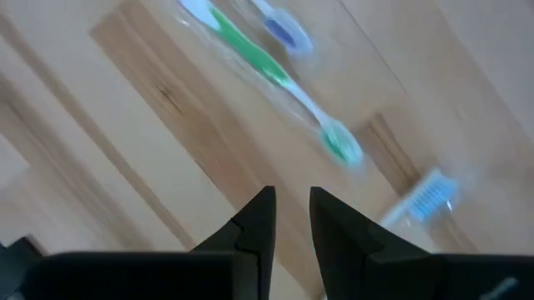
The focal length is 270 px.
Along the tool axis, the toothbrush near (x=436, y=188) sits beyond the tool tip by 0.05 m.
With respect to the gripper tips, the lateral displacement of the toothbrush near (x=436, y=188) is 0.10 m to the right.
